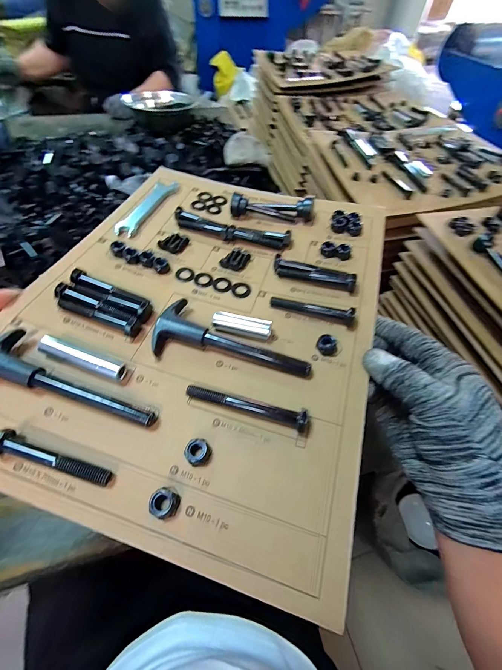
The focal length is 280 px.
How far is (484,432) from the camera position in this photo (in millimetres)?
170

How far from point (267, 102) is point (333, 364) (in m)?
0.995

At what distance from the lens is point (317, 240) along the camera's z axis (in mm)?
313

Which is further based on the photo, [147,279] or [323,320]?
[147,279]

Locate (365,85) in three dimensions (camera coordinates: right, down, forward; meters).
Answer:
(0.344, -0.751, 0.851)

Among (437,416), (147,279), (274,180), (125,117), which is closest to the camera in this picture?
(437,416)

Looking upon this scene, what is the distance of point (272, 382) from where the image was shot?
226 millimetres

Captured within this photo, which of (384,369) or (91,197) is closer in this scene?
(384,369)

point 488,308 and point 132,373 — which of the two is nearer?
point 132,373

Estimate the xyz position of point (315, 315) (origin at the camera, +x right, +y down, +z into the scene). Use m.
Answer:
(0.058, -0.018, 0.256)

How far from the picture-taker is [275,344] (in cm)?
24.3

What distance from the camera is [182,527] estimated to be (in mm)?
172

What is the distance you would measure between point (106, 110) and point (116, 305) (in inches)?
51.68

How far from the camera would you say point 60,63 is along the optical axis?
125.6cm

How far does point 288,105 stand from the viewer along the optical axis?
2.521 ft

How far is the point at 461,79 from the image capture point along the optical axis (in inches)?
57.35

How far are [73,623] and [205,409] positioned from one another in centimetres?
41.3

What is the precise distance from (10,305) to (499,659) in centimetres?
45.5

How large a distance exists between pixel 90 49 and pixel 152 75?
245mm

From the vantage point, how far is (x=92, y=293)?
0.819ft

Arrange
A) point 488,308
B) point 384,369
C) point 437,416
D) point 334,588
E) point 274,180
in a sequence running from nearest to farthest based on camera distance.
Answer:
point 334,588 → point 437,416 → point 384,369 → point 488,308 → point 274,180

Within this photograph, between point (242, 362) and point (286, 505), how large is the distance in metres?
0.106

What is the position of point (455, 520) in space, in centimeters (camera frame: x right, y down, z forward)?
(13.5, 12.2, 18.7)
